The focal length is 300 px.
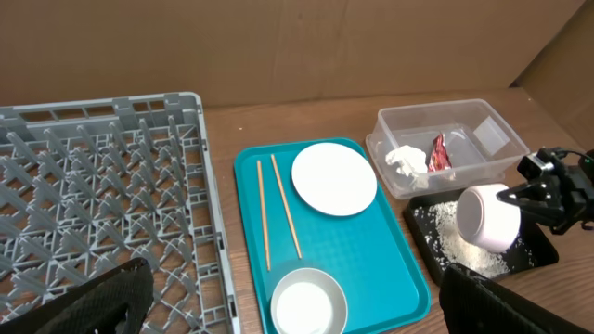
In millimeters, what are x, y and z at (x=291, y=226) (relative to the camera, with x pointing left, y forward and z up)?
(11, 586, -115)

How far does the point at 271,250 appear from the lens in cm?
55.5

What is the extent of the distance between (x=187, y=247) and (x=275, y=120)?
1.241 ft

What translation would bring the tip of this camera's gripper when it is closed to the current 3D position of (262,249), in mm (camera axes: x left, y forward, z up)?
(64, 459, -116)

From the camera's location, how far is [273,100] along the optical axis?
0.78 meters

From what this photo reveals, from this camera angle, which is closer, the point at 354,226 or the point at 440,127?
the point at 354,226

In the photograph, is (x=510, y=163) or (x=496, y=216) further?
(x=510, y=163)

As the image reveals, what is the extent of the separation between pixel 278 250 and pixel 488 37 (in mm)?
765

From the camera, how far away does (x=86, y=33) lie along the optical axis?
1.770 ft

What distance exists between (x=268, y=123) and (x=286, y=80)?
4.52 inches

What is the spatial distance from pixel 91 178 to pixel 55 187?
61 mm

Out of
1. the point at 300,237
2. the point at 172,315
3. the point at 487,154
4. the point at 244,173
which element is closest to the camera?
the point at 172,315

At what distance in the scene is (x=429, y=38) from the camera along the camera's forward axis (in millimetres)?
742

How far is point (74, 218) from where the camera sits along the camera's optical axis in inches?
20.75

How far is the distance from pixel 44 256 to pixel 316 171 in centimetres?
50.6

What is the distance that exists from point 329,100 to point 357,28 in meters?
0.21

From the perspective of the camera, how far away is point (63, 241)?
19.07 inches

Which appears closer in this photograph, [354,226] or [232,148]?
[354,226]

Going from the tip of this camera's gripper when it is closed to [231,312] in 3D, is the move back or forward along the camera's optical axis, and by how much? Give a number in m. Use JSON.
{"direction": "forward", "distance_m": 0.304}

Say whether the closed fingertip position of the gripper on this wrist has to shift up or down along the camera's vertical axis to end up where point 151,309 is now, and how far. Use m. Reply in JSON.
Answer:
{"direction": "down", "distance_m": 0.185}

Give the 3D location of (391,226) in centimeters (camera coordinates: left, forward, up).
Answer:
(-19.1, 61.5, -12.1)

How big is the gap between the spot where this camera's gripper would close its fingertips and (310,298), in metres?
0.45

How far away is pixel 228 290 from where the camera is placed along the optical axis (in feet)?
1.35

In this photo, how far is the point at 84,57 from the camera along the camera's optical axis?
573 millimetres

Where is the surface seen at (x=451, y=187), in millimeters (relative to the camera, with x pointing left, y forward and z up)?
(-360, 702, -48)

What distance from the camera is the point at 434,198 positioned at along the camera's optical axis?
67.4 cm

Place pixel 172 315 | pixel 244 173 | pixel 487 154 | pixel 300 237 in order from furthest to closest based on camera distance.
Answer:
1. pixel 487 154
2. pixel 244 173
3. pixel 300 237
4. pixel 172 315
